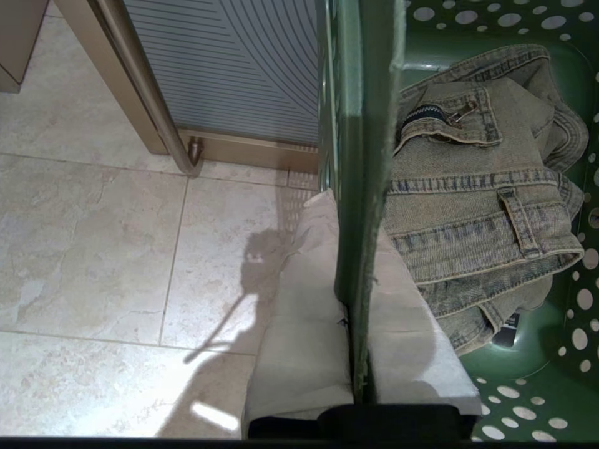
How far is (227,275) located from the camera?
0.78 m

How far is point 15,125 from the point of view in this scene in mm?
784

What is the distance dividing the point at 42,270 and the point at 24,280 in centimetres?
3.3

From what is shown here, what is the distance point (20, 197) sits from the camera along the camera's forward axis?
768mm

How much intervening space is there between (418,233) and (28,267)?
0.74m

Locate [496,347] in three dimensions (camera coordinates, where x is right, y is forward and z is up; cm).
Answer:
(19.2, 39.2, -12.0)

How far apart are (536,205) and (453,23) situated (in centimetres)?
19.1

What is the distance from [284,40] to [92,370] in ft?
2.15

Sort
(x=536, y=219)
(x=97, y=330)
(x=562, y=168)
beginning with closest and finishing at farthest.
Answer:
(x=536, y=219)
(x=562, y=168)
(x=97, y=330)

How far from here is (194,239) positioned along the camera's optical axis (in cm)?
78.8

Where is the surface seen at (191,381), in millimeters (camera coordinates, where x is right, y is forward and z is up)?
(-197, 729, -283)

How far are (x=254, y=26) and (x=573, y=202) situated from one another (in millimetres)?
340

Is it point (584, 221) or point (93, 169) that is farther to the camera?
point (93, 169)

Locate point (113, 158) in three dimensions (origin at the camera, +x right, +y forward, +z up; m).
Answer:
(-0.364, 0.790, 0.129)

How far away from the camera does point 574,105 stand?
0.37 meters

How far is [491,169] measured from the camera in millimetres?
310

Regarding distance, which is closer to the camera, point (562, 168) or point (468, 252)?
point (468, 252)

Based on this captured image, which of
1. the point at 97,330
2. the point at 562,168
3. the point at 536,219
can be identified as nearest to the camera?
the point at 536,219

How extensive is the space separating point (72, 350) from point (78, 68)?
1.784 ft

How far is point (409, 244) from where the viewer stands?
0.31m

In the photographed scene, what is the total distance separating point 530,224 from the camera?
29.7 centimetres

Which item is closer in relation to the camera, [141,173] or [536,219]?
[536,219]

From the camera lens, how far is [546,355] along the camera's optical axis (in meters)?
0.39
